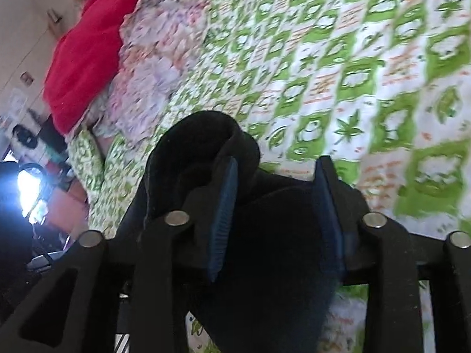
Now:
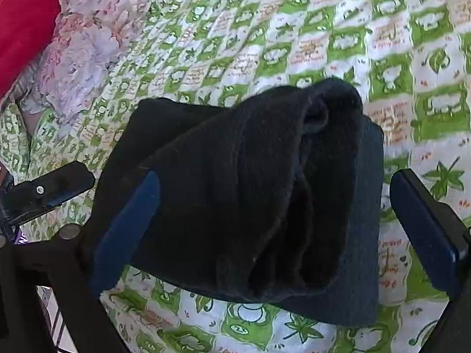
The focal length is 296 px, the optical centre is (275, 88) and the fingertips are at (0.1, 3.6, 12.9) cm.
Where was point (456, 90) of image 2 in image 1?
[456, 151]
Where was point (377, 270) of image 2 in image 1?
[320, 339]
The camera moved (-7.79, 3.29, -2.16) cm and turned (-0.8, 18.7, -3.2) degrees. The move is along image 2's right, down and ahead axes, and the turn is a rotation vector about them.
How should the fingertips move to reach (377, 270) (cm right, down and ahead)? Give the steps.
In image 1: (320, 339)
Lens distortion: too large to triangulate
Depth: about 12.8 cm
Right of the camera: about 5.4 cm
Down from the camera: about 9.7 cm
From the fingertips = (right, down, depth) - fingertips = (5.4, 9.7, 12.8) - (0.1, 3.6, 12.9) = (5.3, 6.1, -0.1) cm
Would closing now pinch that exact spot? no
